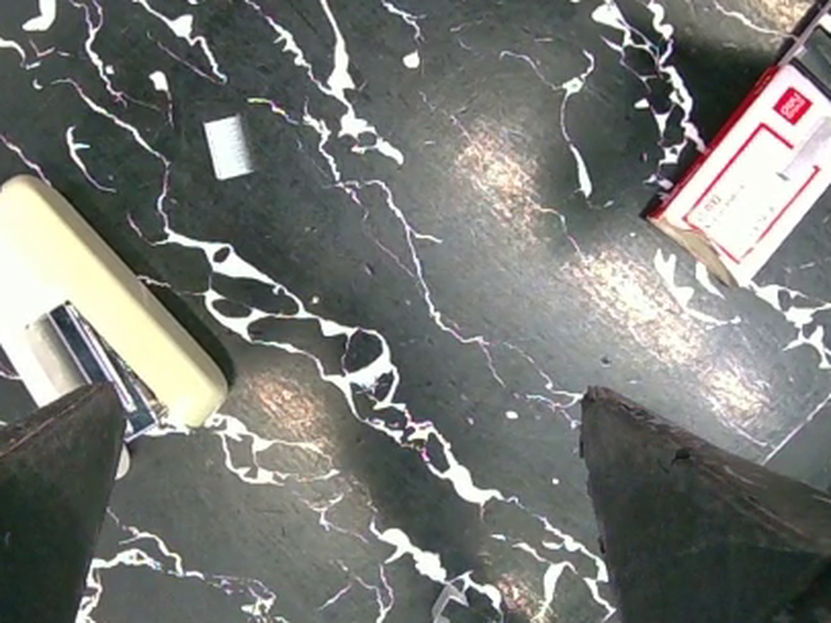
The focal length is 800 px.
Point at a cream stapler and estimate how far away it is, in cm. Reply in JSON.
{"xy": [68, 310], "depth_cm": 27.2}
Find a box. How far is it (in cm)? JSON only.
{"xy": [791, 140], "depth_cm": 27.2}
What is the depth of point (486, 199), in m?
0.287
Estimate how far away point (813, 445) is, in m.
0.306
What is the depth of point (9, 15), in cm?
28.4
